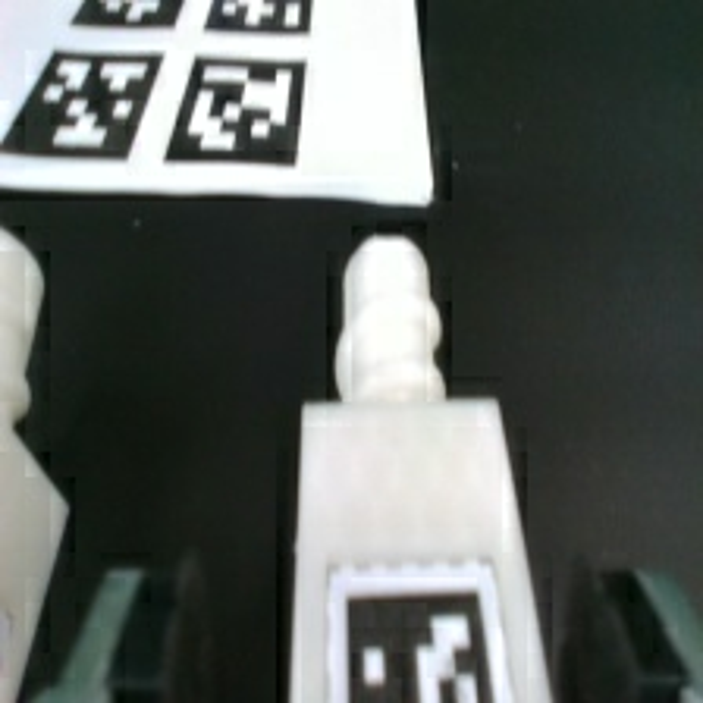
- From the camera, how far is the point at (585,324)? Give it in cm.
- 15 centimeters
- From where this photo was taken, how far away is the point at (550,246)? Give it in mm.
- 165 millimeters
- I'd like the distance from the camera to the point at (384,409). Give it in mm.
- 86 millimeters
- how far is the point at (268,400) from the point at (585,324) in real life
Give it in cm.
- 9 centimeters
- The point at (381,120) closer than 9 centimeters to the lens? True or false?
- False
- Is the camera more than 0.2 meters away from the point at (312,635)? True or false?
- False
